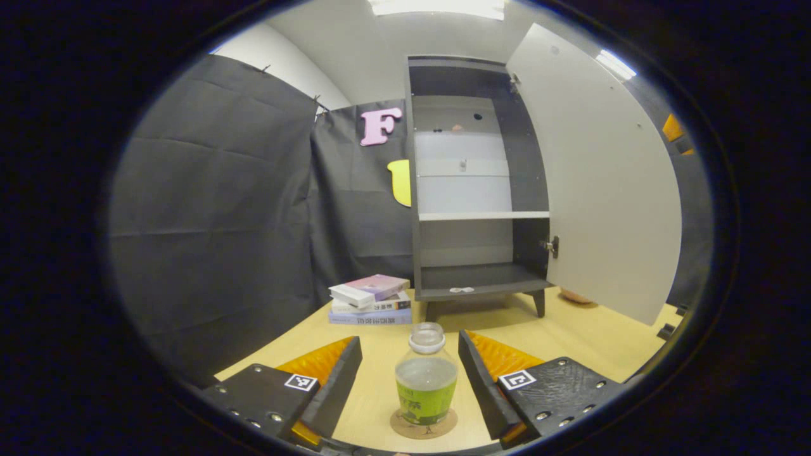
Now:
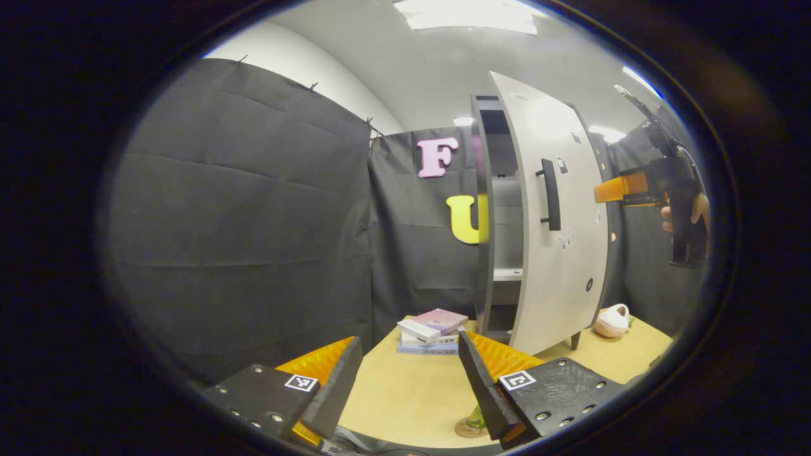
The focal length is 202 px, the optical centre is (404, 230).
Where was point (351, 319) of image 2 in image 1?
[292, 294]
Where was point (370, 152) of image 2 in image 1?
[314, 125]
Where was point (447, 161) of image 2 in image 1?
[390, 129]
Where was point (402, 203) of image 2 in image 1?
[342, 171]
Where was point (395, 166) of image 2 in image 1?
[337, 137]
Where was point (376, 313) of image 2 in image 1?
[317, 286]
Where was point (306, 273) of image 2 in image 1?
[243, 242]
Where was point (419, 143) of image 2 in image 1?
[363, 114]
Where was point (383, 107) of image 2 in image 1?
[331, 84]
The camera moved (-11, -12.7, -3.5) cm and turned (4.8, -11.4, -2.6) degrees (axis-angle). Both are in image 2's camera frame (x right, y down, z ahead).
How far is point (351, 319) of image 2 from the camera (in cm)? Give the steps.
In image 1: (292, 294)
Lens distortion: too large to triangulate
Depth ≈ 101.2 cm
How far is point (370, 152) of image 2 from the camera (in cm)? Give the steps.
In image 1: (314, 125)
Lens distortion: too large to triangulate
Depth ≈ 139.8 cm
